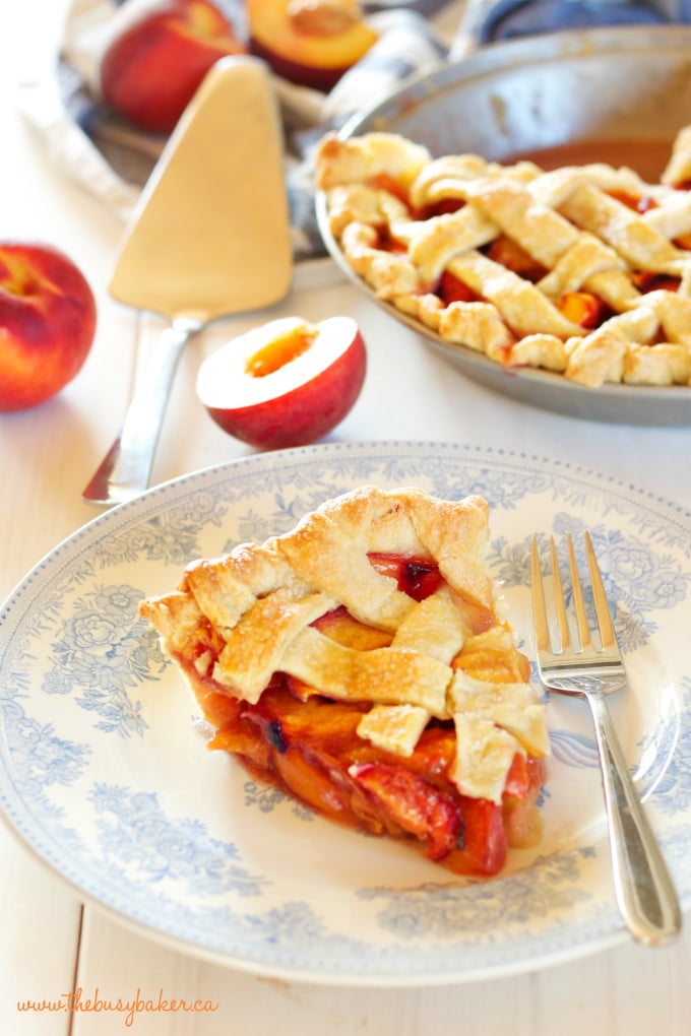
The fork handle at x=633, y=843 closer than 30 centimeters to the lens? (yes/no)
no
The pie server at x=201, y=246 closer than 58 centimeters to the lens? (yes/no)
no
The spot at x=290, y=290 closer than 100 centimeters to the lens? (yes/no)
yes
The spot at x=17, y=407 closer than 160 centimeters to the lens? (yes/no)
yes
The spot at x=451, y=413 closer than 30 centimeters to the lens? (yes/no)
no
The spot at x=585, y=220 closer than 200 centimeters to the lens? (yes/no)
yes
